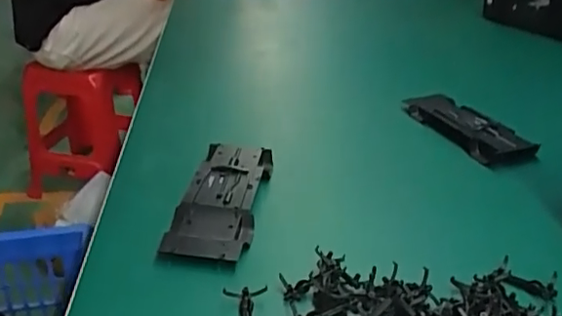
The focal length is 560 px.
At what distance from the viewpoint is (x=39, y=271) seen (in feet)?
3.633

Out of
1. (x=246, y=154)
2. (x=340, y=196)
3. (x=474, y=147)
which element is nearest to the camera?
(x=246, y=154)

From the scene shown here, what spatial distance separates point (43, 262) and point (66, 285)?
0.069m

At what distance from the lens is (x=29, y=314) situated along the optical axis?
1138 mm

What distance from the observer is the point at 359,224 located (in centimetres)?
164.6

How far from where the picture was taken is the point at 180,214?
531mm

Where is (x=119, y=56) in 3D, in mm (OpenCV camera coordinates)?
(-476, -301, 1640)

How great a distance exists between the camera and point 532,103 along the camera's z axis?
1491 millimetres

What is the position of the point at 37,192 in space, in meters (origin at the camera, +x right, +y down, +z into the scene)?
(-0.942, 0.134, 2.153)

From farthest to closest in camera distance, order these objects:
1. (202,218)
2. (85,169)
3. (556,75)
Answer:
(85,169) > (556,75) > (202,218)

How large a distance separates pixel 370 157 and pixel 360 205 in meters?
0.144

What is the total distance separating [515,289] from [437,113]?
35.5 cm

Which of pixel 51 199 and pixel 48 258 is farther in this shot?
pixel 51 199

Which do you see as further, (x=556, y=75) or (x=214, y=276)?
(x=556, y=75)

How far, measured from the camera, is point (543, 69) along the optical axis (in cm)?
137.6

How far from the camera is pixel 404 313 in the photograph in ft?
1.283

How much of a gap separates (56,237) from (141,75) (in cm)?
142.9

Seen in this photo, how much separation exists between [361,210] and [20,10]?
138.4cm

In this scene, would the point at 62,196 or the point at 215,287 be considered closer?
the point at 215,287

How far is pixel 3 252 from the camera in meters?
1.081

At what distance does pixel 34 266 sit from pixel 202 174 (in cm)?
68.5

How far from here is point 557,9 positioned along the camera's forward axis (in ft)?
3.878

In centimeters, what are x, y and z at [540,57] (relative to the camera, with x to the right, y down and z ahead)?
(62.0, -24.2, 133.0)
